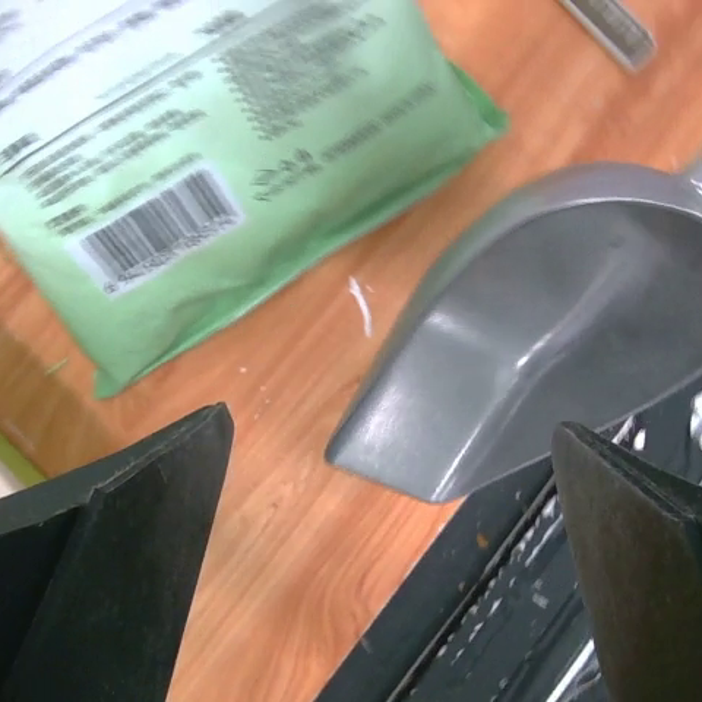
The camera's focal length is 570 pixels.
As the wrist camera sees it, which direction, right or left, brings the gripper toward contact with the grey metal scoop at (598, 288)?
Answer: right
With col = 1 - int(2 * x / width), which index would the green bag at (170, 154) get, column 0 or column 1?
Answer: column 1
